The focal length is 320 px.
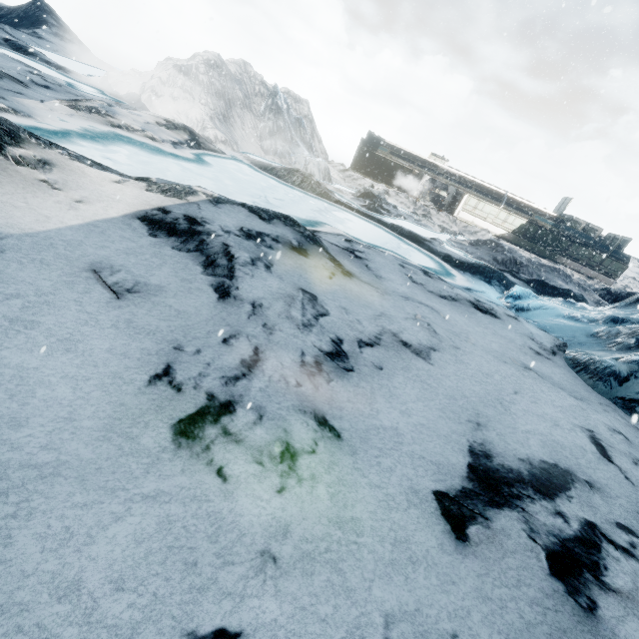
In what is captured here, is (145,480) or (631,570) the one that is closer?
(145,480)

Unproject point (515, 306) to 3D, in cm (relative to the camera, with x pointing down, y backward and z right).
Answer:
(-52, -1232, 757)

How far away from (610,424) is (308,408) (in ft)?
23.0

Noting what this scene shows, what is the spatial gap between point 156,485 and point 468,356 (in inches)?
249

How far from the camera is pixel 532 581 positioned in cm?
283

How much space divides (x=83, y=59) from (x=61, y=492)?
5156 centimetres

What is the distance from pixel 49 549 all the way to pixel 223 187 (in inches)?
542

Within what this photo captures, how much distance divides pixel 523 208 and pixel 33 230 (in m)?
44.2

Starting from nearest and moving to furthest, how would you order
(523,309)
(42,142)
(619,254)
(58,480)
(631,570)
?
(58,480) < (631,570) < (42,142) < (523,309) < (619,254)

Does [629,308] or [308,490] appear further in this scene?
[629,308]

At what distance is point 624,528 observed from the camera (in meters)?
3.78

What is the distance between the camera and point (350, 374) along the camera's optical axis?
467 centimetres

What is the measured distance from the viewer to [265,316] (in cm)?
488

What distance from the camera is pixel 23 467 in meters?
2.28

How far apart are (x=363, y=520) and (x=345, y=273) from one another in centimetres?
613

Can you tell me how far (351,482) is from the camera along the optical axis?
315 cm

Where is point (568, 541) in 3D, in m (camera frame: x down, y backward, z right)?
(2.28, -3.29, 2.56)

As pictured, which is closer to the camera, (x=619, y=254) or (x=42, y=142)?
(x=42, y=142)

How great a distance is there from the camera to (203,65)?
867 inches

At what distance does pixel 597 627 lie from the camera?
260 centimetres

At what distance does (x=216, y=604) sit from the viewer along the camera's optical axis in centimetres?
199

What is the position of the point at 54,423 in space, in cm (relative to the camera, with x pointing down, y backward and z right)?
(86, -264, -219)

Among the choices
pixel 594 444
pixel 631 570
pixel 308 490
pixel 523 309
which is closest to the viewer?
pixel 308 490
